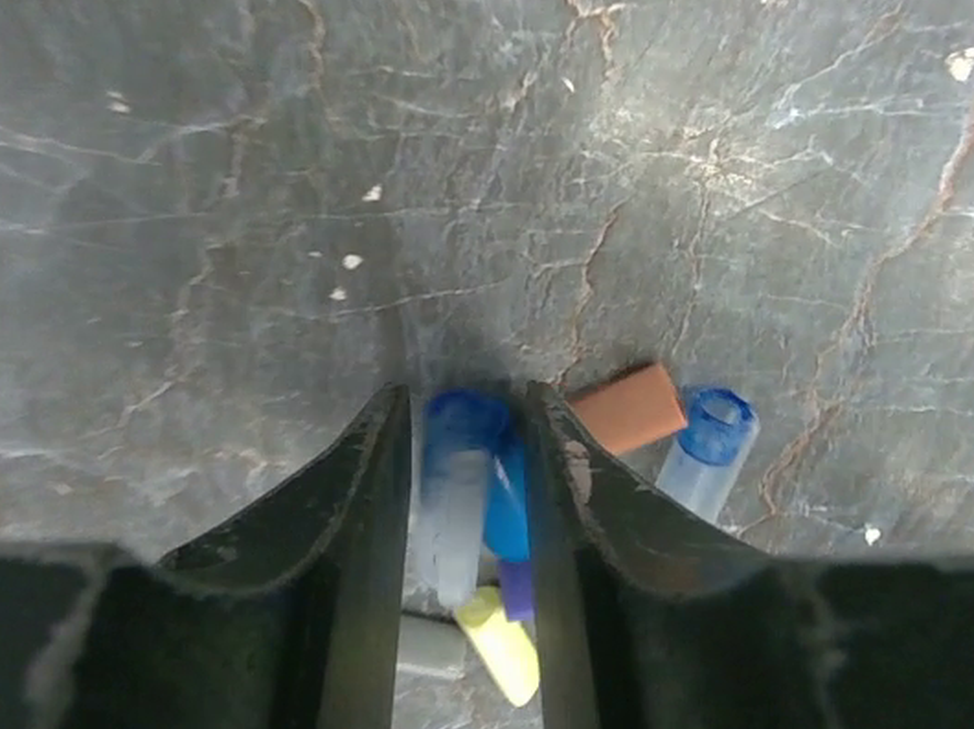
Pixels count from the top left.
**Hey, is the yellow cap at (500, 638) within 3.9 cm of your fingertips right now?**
nope

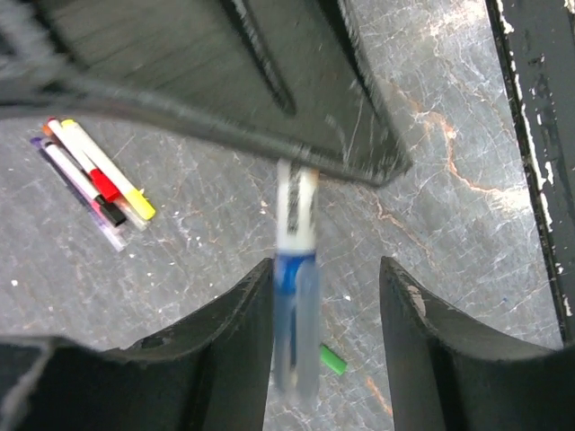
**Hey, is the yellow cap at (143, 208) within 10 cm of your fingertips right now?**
nope

